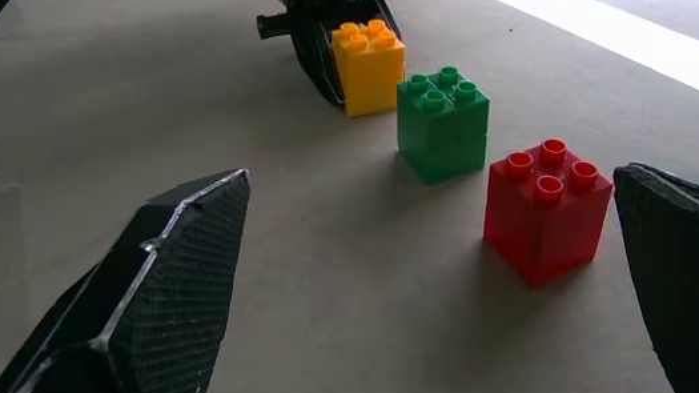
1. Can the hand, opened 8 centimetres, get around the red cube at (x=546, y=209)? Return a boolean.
True
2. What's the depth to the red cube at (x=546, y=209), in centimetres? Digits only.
17.1
